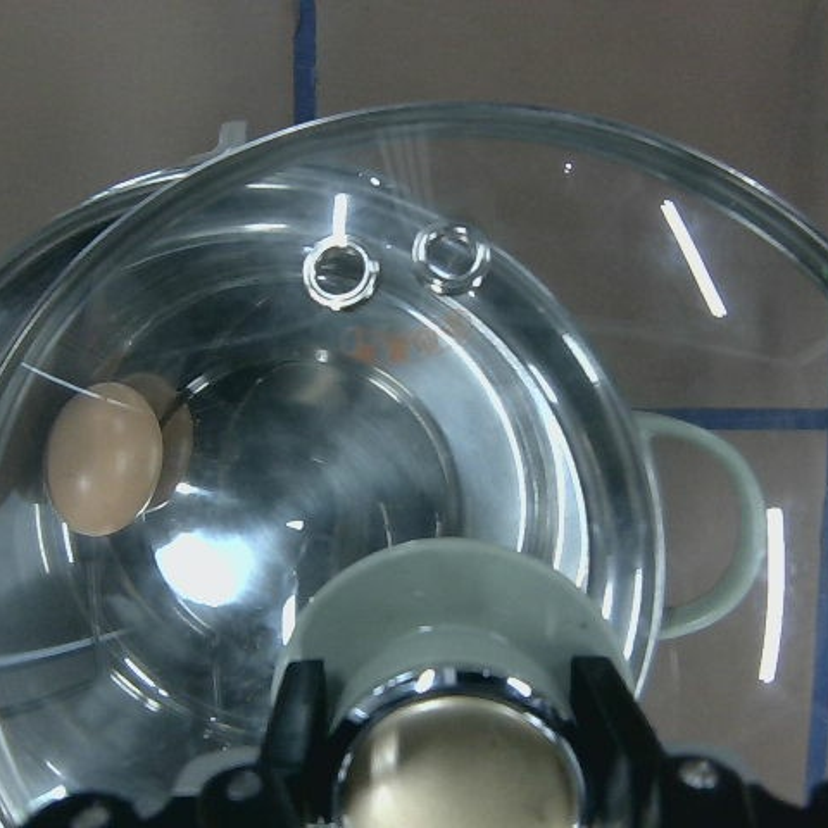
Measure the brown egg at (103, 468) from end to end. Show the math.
True size ≈ 4.6 cm
Edges: (103, 383), (103, 533)
Apparent size = 533 - 383 = 150 px
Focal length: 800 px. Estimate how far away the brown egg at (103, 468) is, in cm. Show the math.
Depth = focal length · true size / apparent size = 800 · 4.6 / 150 = 24.5 cm
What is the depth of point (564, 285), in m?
0.36
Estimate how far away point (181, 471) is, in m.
0.26
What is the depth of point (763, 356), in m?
0.37
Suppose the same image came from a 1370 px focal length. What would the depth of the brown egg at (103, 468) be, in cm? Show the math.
Depth = focal length · true size / apparent size = 1370 · 4.6 / 150 = 42.0 cm
